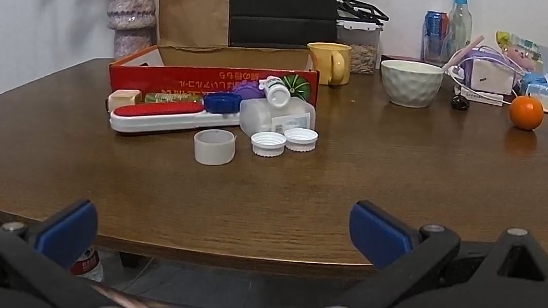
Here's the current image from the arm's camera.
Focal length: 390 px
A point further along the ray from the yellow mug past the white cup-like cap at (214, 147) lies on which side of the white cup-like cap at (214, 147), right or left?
Left
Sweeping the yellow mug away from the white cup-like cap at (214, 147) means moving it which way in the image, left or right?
Right
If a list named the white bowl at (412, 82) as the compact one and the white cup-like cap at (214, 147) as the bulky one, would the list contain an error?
Yes
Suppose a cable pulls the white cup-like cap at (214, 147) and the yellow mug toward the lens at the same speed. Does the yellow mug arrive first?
No
